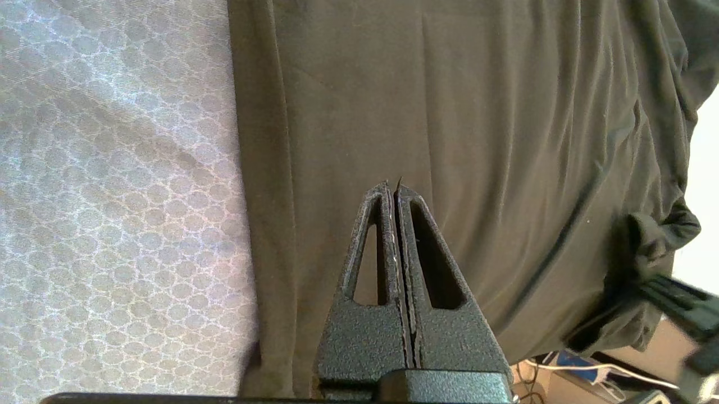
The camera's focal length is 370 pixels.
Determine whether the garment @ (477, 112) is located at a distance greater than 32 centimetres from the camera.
nope

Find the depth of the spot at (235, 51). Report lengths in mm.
134 millimetres

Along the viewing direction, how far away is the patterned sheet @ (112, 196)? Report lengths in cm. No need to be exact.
13 centimetres

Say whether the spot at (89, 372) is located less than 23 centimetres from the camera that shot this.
yep

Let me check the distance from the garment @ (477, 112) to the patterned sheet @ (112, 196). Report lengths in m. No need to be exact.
0.18 metres

